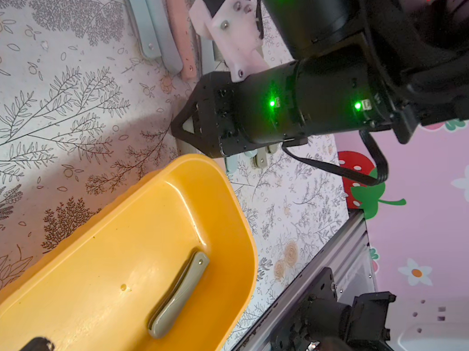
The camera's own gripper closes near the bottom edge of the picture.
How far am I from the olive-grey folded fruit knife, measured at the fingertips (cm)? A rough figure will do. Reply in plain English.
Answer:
Close to 24 cm.
